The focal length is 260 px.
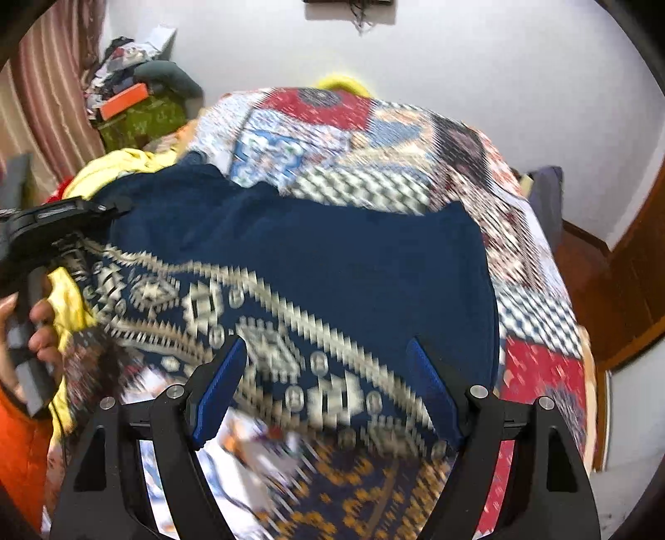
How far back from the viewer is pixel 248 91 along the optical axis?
0.492 metres

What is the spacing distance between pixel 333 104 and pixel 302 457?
630 mm

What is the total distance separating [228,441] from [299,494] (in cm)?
6.5

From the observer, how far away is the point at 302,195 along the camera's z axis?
0.371 metres

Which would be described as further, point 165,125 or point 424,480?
point 165,125

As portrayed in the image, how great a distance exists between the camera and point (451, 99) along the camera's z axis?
2.953 feet

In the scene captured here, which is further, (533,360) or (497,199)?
(497,199)

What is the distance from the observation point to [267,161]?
43.5cm

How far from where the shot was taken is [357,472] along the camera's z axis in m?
0.144

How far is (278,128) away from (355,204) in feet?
0.789

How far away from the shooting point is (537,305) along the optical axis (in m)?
0.250

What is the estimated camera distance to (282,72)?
99.7 cm

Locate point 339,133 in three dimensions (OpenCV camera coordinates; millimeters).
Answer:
(32, -285, 461)

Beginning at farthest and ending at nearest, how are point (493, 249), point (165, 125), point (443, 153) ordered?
1. point (165, 125)
2. point (443, 153)
3. point (493, 249)

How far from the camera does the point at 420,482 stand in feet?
0.451

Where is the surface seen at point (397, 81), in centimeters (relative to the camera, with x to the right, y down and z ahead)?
(34.7, -91.4, 91.9)

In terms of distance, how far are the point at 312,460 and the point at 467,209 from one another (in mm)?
417
